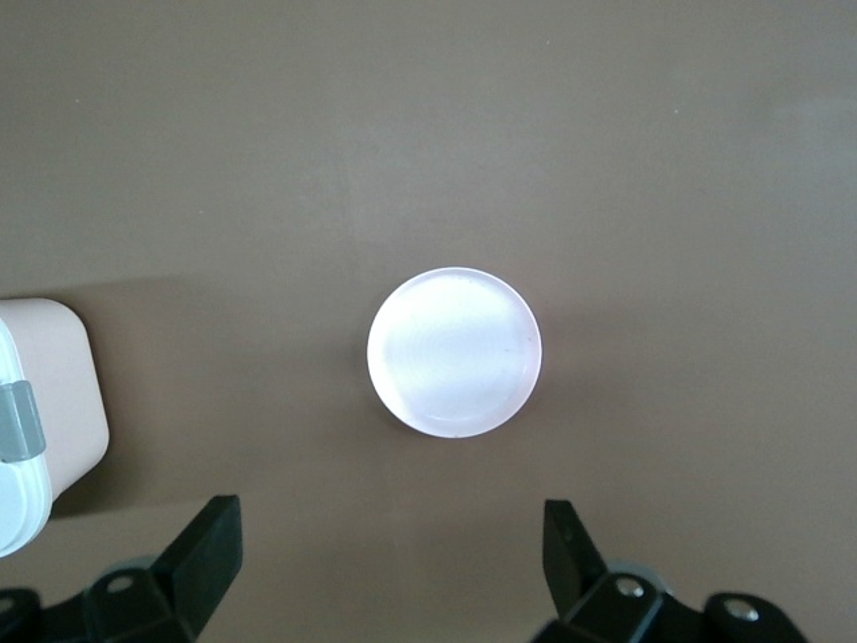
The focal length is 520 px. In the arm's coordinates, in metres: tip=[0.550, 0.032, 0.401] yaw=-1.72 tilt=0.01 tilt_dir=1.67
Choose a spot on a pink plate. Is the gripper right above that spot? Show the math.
Pink plate: pixel (455, 351)
Going straight down, the gripper lands at: (423, 334)
Gap right in the image ≈ 0.035 m
Gap up in the image ≈ -0.019 m
Image right, in the arm's axes = (cos(yaw), sin(yaw)) = (cos(-1.72), sin(-1.72)) = (-0.149, -0.989)
Image up, in the arm's axes = (-sin(yaw), cos(yaw)) = (0.989, -0.149)
Move = gap right × image right + gap up × image up = 0.035 × (-0.149, -0.989) + (-0.019) × (0.989, -0.149) = (-0.024, -0.032) m
New position = tip + move = (0.550, 0.032) + (-0.024, -0.032) = (0.526, 0.000) m
Distance to move = √((-0.024)² + (-0.032)²) = 0.040 m
Lined up (within 0.02 m)? 0.040 ≥ 0.02, so no
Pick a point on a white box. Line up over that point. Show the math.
White box: pixel (40, 417)
Going straight down, the gripper lands at: (423, 334)
Gap right in the image ≈ -0.330 m
Gap up in the image ≈ -0.051 m
Image right, in the arm's axes = (cos(yaw), sin(yaw)) = (cos(-1.72), sin(-1.72)) = (-0.149, -0.989)
Image up, in the arm's axes = (-sin(yaw), cos(yaw)) = (0.989, -0.149)
Move = gap right × image right + gap up × image up = -0.330 × (-0.149, -0.989) + (-0.051) × (0.989, -0.149) = (-0.001, 0.334) m
New position = tip + move = (0.550, 0.032) + (-0.001, 0.334) = (0.549, 0.366) m
Distance to move = √((-0.001)² + 0.334²) = 0.334 m
Lined up to begin with (within 0.02 m)? 0.334 ≥ 0.02, so no
